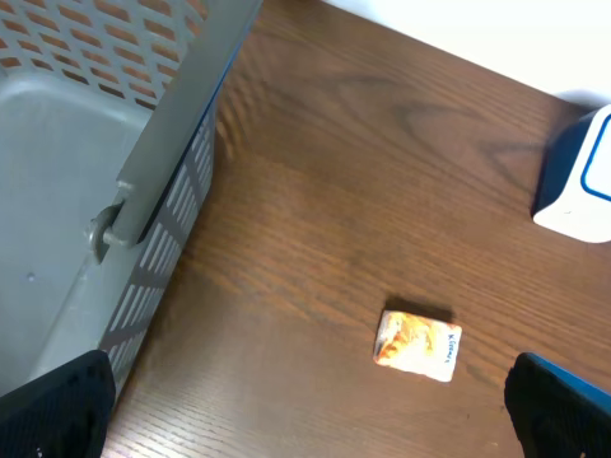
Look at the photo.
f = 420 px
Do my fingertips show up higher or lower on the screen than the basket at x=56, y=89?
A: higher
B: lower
B
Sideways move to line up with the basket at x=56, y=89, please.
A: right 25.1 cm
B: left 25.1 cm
B
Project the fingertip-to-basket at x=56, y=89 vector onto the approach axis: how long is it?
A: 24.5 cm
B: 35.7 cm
B
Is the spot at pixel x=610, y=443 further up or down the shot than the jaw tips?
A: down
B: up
A
